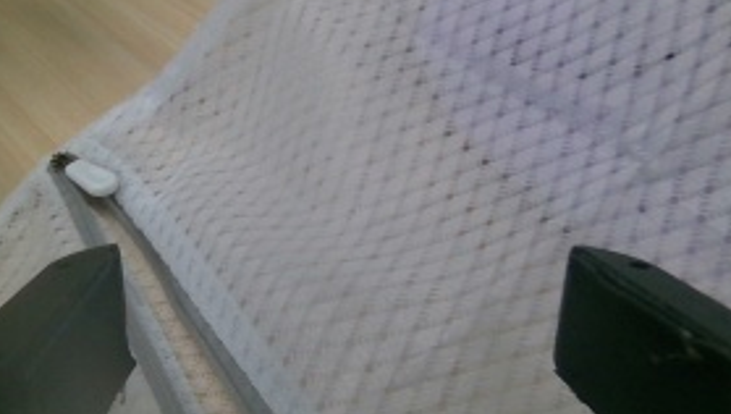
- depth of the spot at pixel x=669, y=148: 16.0 cm
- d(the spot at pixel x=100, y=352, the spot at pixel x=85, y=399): 0.8 cm
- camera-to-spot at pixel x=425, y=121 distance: 17.5 cm
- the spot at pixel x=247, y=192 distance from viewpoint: 17.9 cm
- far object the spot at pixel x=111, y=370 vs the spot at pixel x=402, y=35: the spot at pixel x=402, y=35
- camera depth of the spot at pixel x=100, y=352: 8.2 cm
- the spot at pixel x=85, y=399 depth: 7.6 cm
